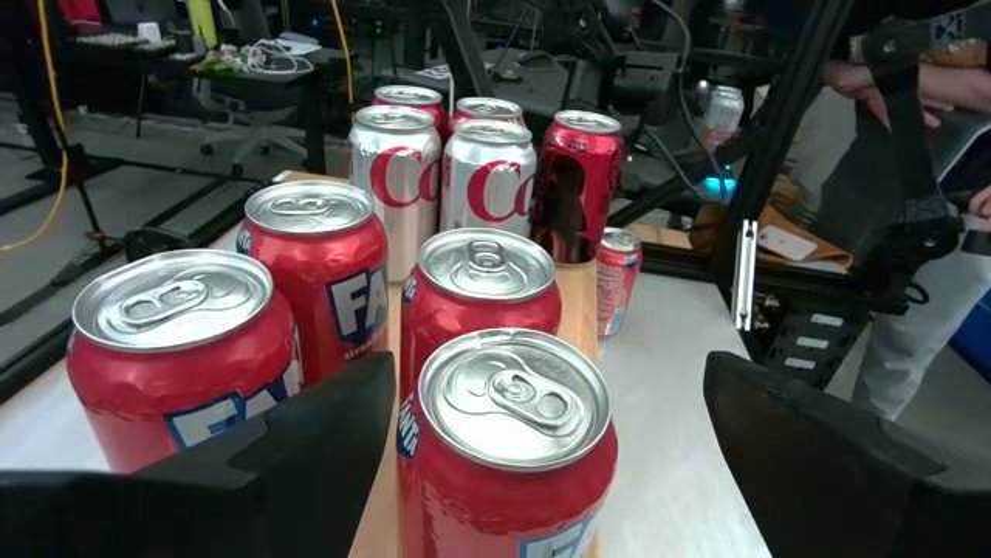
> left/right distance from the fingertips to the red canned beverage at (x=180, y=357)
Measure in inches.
4 to the left
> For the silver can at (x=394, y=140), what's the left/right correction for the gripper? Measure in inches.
3 to the left
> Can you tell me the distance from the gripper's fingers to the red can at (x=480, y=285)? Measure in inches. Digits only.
3
